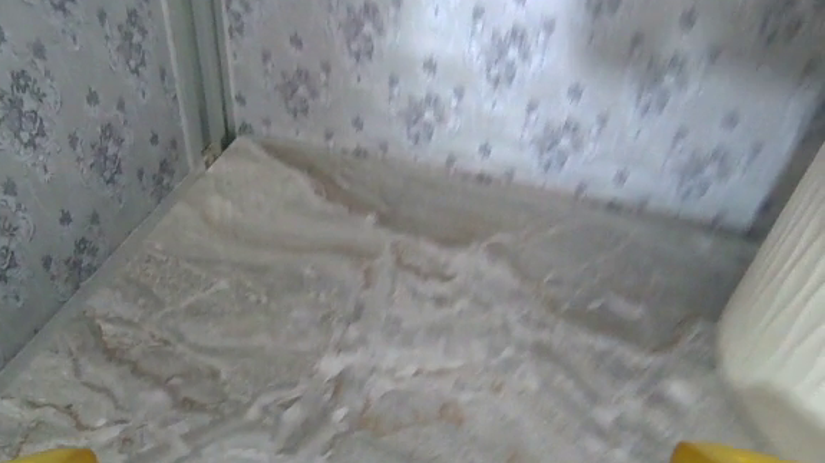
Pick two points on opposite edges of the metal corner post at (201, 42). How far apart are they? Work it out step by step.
True size ≈ 4.5 cm
Edge pixels: (170, 45), (223, 40)
Size in the image = √((223 − 170)² + (45 − 40)²) = 53 px
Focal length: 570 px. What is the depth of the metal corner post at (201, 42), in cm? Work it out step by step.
Distance from the camera = focal length × true size / size in the image = 570 × 4.5 / 53 = 48.4 cm
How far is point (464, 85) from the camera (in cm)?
45.8
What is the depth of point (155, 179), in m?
0.487
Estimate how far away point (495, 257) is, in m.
0.410
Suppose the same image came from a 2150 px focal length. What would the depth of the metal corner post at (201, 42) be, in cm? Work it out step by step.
Distance from the camera = focal length × true size / size in the image = 2150 × 4.5 / 53 = 182.5 cm
